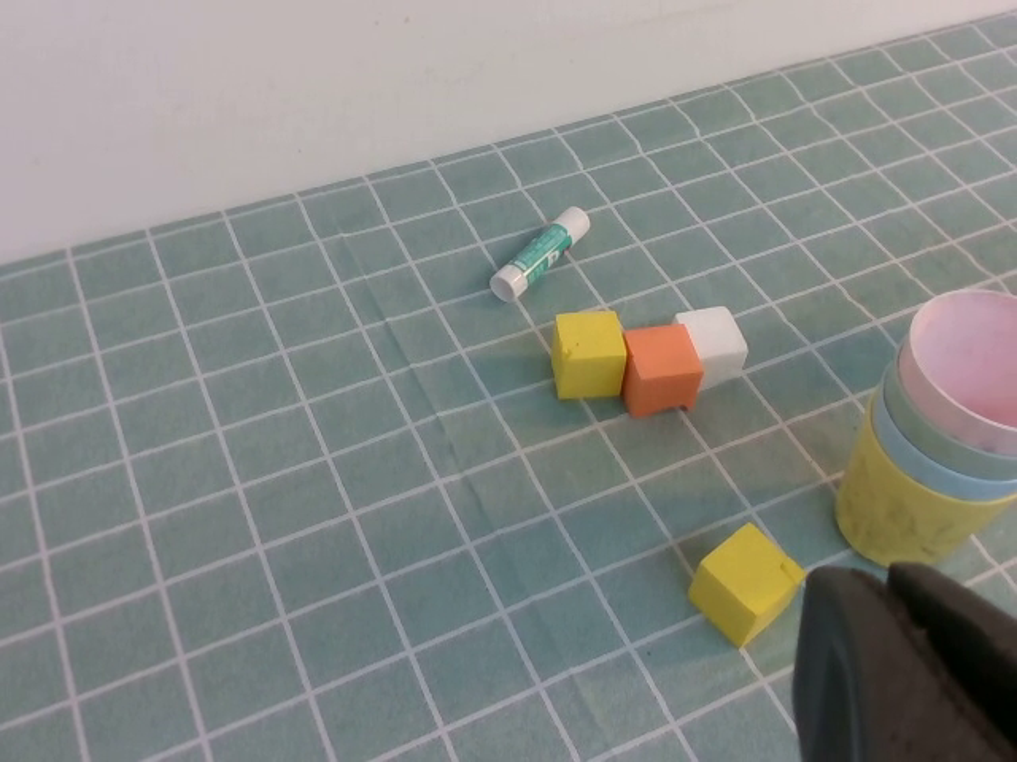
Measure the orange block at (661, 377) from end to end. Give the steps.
Physical size ≈ 4.4 cm
Opposite edges: (655, 328), (666, 408)
Apparent size = √((666 − 655)² + (408 − 328)²) = 81 px
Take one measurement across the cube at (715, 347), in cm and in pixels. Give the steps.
Physical size ≈ 4.2 cm
Opposite edges: (701, 309), (728, 379)
Apparent size = √((728 − 701)² + (379 − 309)²) = 75 px
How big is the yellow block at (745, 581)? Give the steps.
Physical size ≈ 4.7 cm
Opposite edges: (709, 619), (779, 548)
Apparent size = √((779 − 709)² + (619 − 548)²) = 100 px
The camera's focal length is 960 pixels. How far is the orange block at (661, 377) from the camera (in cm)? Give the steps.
Depth = focal length × physical size / apparent size = 960 × 4.4 / 81 = 52.1 cm
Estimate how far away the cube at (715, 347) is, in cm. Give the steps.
Depth = focal length × physical size / apparent size = 960 × 4.2 / 75 = 53.8 cm
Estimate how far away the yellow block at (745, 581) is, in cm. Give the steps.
Depth = focal length × physical size / apparent size = 960 × 4.7 / 100 = 45.1 cm
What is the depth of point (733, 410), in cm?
53.9
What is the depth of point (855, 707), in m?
0.092
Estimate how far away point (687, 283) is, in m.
0.603
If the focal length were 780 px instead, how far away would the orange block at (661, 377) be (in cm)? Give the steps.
Depth = focal length × physical size / apparent size = 780 × 4.4 / 81 = 42.4 cm
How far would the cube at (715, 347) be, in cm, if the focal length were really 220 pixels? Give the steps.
Depth = focal length × physical size / apparent size = 220 × 4.2 / 75 = 12.3 cm
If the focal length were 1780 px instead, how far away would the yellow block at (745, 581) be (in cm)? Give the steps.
Depth = focal length × physical size / apparent size = 1780 × 4.7 / 100 = 83.7 cm
